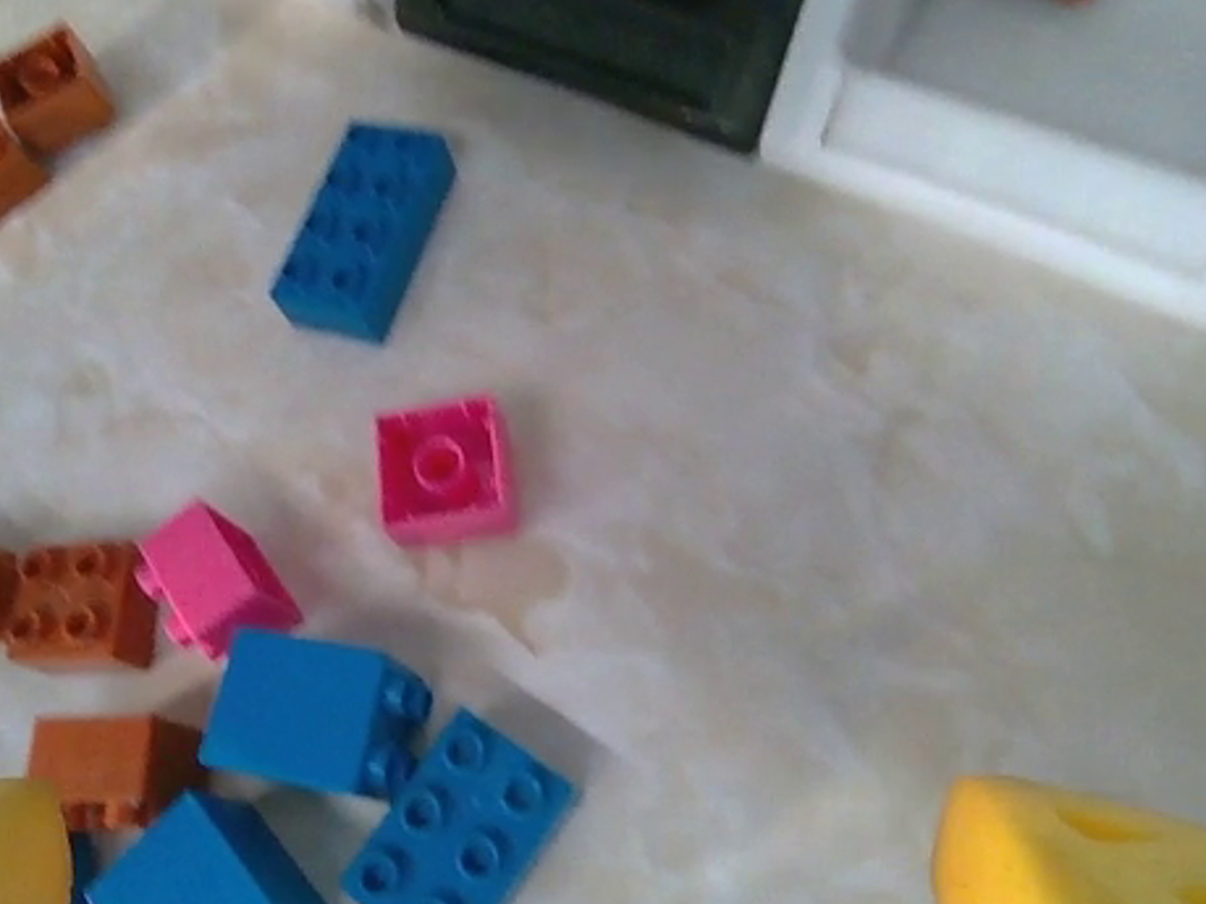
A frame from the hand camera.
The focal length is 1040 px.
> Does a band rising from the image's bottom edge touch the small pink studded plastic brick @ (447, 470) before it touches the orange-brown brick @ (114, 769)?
no
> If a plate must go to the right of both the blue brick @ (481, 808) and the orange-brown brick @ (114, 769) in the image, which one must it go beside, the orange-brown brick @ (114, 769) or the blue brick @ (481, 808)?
the blue brick
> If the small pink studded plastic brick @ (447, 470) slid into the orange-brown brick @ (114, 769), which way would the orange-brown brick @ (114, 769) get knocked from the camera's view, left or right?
left
